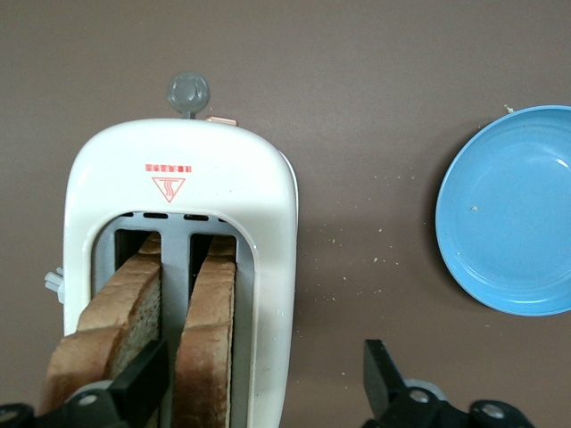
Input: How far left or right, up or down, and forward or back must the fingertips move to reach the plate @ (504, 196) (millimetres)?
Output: About 221 mm right, 68 mm up and 178 mm forward.
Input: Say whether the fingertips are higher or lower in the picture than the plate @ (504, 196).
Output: In the picture, the fingertips appear lower than the plate @ (504, 196).
